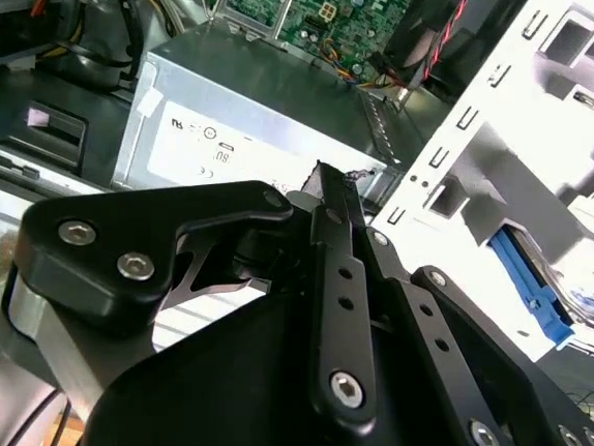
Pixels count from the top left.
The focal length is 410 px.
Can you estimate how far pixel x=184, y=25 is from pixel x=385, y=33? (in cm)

15.6 centimetres

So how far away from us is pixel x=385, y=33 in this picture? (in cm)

30.6 centimetres

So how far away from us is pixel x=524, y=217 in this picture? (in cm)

31.2 centimetres

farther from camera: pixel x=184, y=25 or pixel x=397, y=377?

pixel x=184, y=25

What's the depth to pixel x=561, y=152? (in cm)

36.3 centimetres

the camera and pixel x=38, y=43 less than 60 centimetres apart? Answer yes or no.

yes

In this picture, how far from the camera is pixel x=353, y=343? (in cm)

7.4 centimetres

